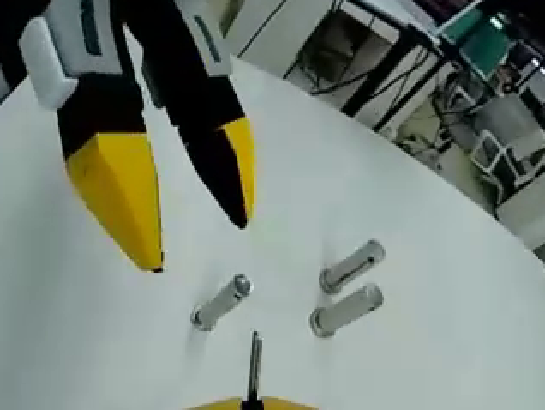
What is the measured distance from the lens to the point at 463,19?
1.492 meters

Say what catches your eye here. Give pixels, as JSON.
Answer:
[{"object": "thin cotter pin", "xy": [256, 366]}]

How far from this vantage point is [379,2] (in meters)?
0.476

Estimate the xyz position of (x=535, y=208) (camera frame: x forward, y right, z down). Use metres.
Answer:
(2.678, 2.410, -0.037)

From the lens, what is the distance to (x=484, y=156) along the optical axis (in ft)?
7.444

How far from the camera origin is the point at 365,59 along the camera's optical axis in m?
2.001

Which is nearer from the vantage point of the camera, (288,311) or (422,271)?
(288,311)

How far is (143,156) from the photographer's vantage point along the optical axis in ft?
0.366

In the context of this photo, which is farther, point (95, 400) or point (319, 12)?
point (319, 12)

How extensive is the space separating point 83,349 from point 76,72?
16.7 cm

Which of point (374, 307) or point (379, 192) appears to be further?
point (379, 192)

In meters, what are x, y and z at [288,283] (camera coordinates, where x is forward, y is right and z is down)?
(0.302, 0.014, 0.066)

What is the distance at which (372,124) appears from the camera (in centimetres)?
207.0

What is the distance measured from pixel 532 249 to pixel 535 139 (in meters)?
1.043

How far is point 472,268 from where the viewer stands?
516 millimetres

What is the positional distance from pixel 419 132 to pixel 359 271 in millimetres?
2633

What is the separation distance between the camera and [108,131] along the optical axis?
0.103 m

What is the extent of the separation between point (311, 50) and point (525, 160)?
2310 mm
